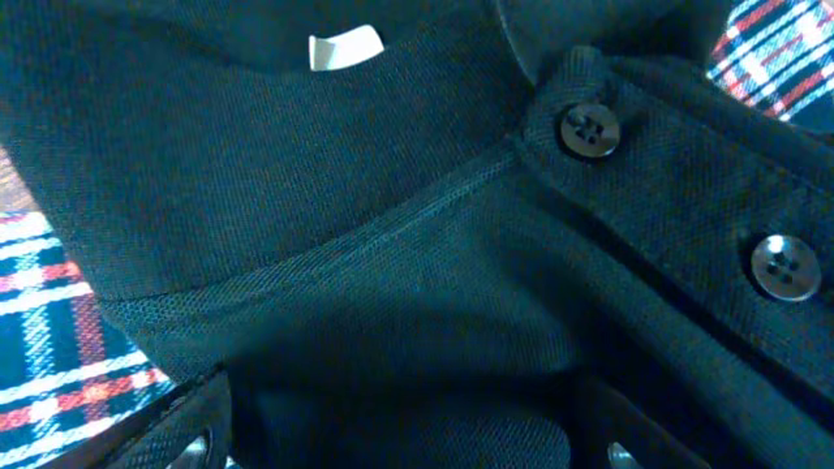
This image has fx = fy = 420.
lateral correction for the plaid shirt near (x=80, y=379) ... left
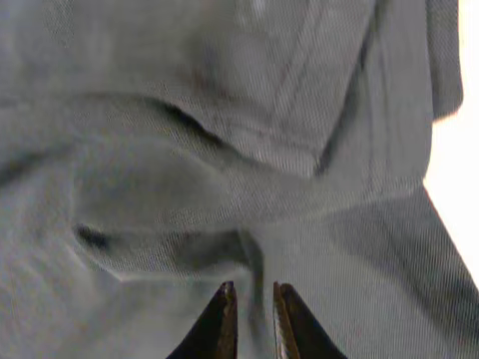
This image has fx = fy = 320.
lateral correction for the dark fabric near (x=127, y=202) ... left
